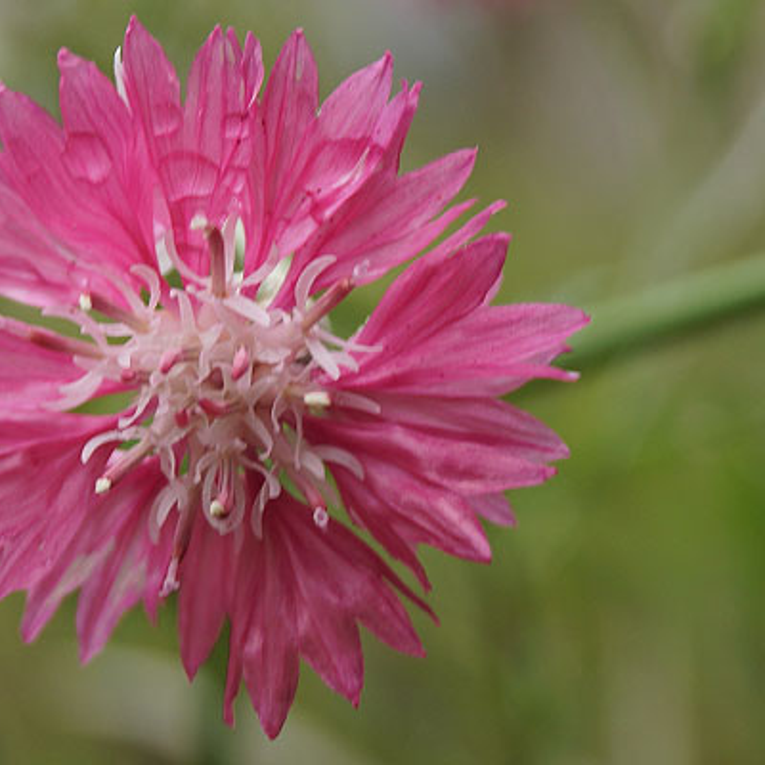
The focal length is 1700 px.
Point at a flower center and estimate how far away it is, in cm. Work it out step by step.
Location: (220, 389)
Edges: (205, 228), (236, 526)
Size in pixels = √((236 - 205)² + (526 - 228)²) = 300 px
True size ≈ 1.6 cm
Depth = focal length × true size / size in pixels = 1700 × 1.6 / 300 = 9.1 cm
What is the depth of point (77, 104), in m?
0.084
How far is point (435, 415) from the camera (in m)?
0.085
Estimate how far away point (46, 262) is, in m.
0.090
